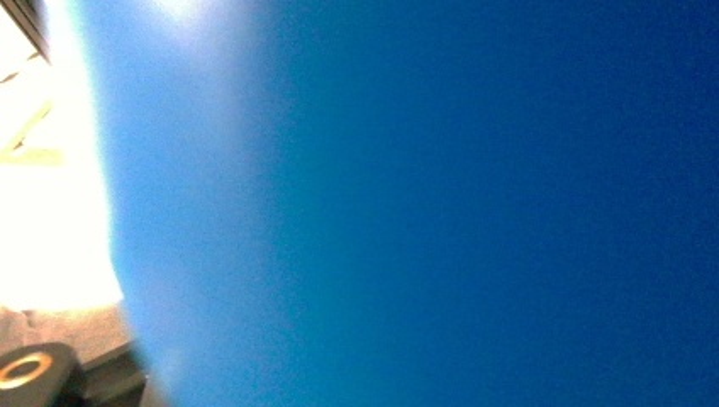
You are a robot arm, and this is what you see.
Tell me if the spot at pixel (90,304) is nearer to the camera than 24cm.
no
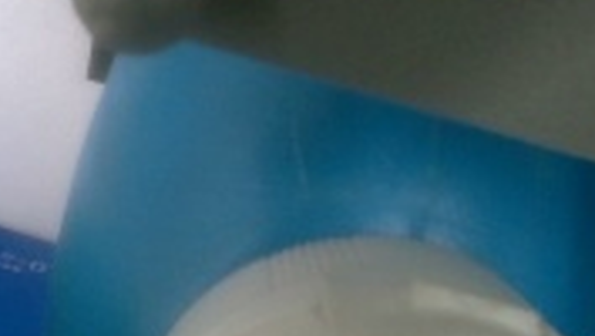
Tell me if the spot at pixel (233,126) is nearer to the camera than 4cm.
no
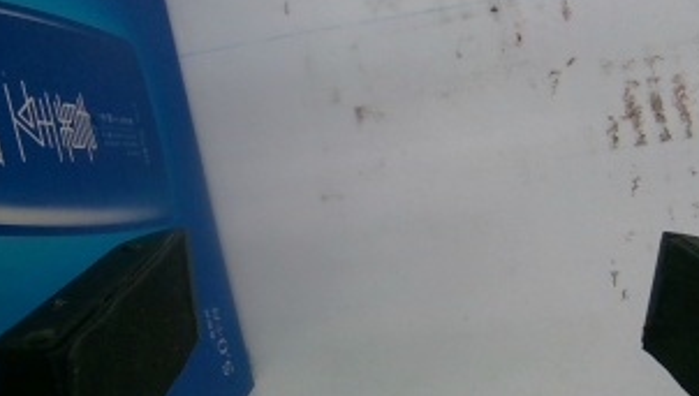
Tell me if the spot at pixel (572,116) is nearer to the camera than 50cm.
yes
